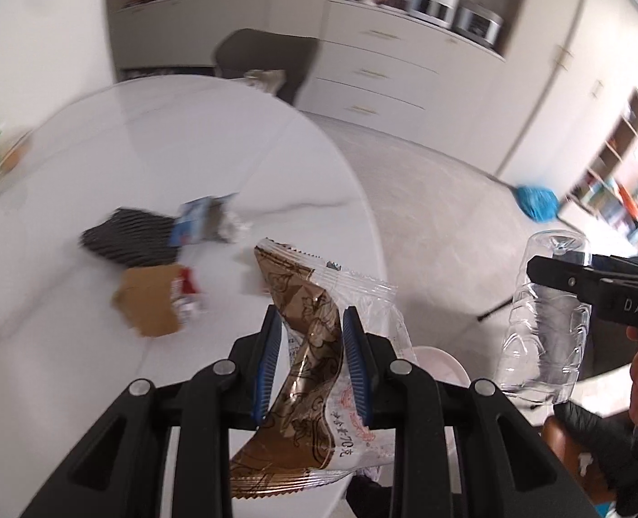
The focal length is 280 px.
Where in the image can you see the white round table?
(157, 145)

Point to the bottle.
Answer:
(543, 316)

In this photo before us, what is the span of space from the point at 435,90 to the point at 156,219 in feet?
6.201

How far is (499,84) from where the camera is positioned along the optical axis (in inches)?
50.75

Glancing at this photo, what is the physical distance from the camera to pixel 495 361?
1.085 meters

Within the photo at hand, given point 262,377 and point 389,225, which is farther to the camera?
point 389,225

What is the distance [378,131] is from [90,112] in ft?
6.242

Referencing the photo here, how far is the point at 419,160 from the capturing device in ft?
6.033

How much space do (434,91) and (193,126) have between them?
5.585ft

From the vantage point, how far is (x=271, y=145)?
0.460 meters

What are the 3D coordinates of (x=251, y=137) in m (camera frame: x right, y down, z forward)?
(-0.123, -0.223, 0.467)

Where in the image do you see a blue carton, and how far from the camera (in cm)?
(195, 224), 29.1 cm

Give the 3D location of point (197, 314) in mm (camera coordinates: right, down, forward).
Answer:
(-131, 61, 279)

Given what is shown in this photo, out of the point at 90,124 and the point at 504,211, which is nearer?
the point at 90,124

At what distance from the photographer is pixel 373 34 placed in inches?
51.07

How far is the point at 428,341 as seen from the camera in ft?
3.625

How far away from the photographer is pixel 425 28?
1.168 metres

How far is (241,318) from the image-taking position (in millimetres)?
287

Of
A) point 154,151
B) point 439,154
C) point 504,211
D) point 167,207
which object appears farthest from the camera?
point 439,154

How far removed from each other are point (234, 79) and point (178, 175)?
671 millimetres
